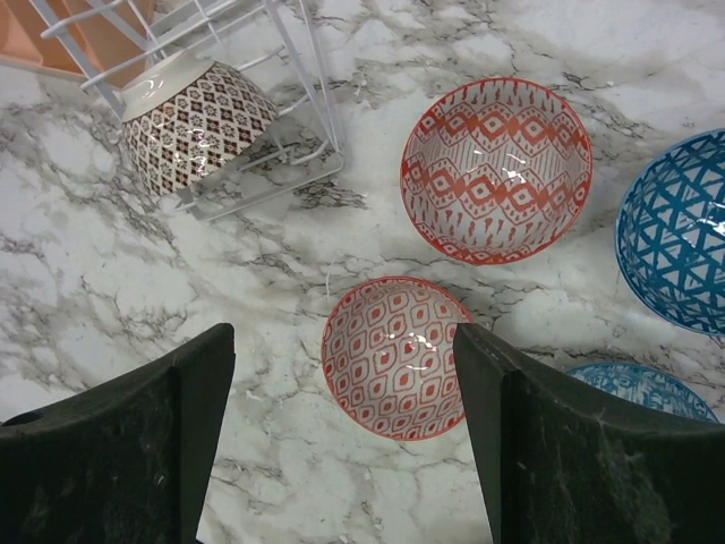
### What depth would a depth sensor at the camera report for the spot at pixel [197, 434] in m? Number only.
0.112

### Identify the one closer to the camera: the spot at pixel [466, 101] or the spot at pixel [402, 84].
spot at pixel [466, 101]

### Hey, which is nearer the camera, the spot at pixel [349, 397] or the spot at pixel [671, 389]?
spot at pixel [671, 389]

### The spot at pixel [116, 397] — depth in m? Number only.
0.084

